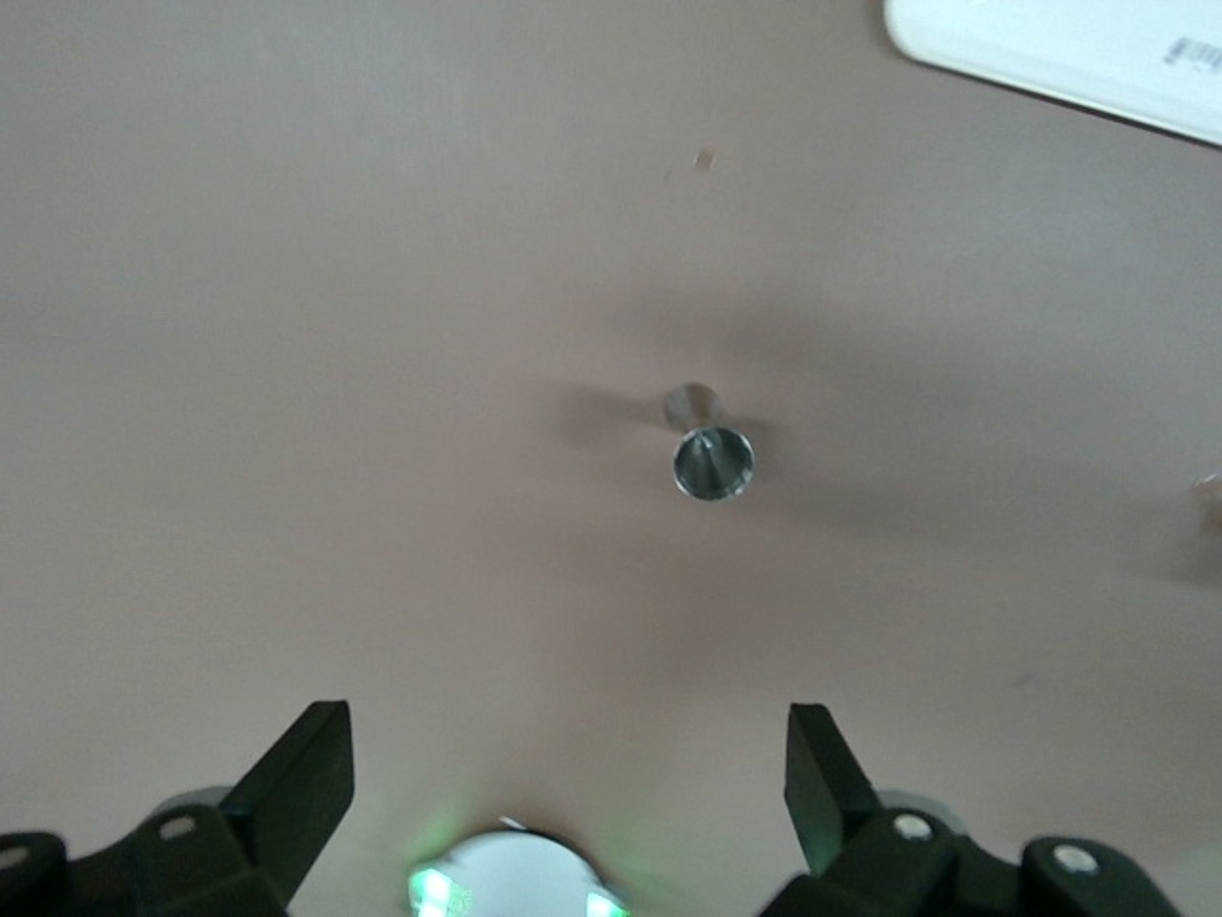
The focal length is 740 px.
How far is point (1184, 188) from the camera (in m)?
0.499
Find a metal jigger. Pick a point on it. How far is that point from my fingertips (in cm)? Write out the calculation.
Where the fingertips would meet: at (570, 746), depth ≈ 16.4 cm
Metal jigger: at (715, 457), depth ≈ 43.9 cm
Forward = object depth - fingertip depth = 43.9 - 16.4 = 27.5 cm
Right of the fingertips ≈ 6.8 cm
Down from the fingertips ≈ -6.8 cm
Straight-line distance = √(forward² + right² + down²) = √(27.5² + 6.8² + (-6.8)²) = 29.1 cm
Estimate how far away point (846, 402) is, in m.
0.543
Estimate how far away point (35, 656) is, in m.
0.595
